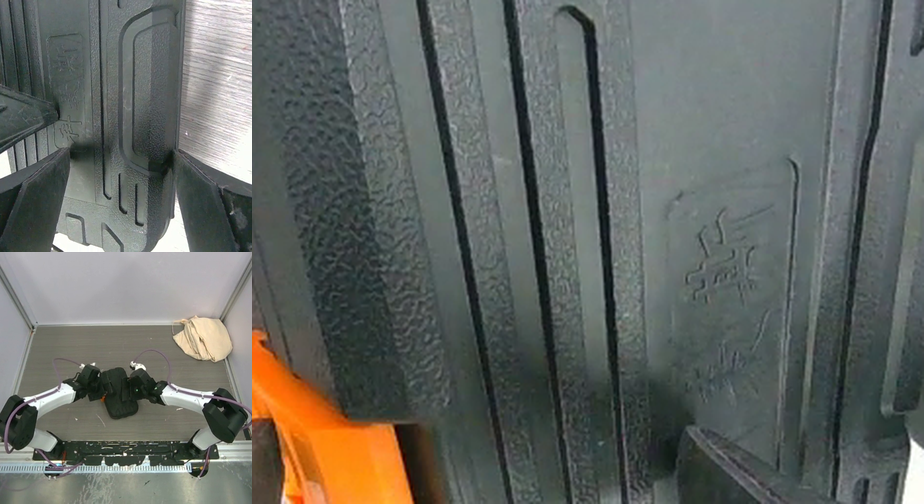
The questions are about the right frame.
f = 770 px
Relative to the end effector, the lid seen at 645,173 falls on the right.
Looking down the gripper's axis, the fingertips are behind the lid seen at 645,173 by 12 millimetres.
